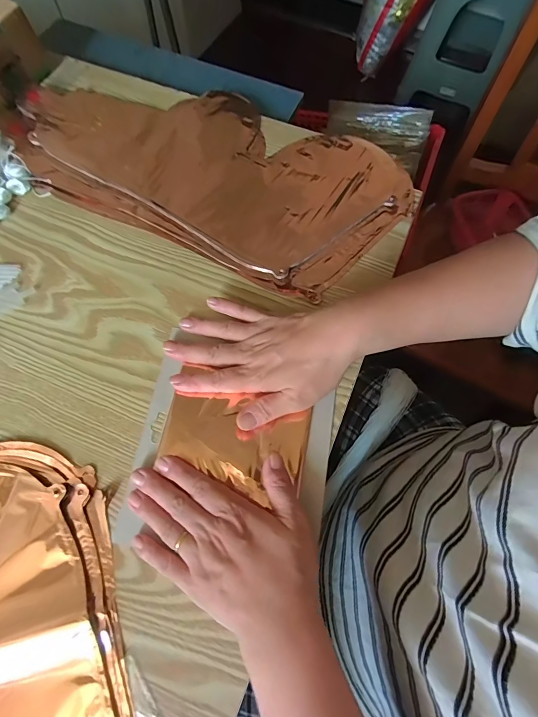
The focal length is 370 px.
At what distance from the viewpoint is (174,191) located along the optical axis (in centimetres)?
41.2

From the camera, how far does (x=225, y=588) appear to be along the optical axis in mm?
255

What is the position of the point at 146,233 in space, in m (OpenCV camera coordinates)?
(-0.134, -0.138, 0.403)

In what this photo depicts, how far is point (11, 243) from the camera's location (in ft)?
1.313

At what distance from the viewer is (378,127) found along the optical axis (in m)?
0.791

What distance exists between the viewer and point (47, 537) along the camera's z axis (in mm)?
290

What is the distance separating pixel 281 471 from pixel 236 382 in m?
0.084

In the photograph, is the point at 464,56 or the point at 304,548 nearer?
the point at 304,548

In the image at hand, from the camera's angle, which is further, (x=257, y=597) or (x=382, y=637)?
(x=382, y=637)

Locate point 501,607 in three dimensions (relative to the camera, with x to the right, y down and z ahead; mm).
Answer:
(130, 140, 206)

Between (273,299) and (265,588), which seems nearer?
(265,588)

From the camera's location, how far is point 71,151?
0.434 metres

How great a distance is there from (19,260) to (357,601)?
0.489 metres

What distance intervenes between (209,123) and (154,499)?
42.6 centimetres

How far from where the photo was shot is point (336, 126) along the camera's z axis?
80.5cm

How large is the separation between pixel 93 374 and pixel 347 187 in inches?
13.82

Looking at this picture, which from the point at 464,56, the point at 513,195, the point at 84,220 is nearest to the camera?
the point at 84,220

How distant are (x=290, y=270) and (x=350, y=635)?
14.41 inches

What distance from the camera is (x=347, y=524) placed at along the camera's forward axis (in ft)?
1.316

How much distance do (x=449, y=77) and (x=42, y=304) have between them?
1942 millimetres

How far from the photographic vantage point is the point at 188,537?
278 millimetres

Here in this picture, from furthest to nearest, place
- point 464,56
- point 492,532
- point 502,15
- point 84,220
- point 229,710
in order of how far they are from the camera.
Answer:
point 464,56 > point 502,15 > point 84,220 > point 229,710 > point 492,532

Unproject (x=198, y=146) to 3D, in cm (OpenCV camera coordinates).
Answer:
(-8.3, -25.0, 43.3)
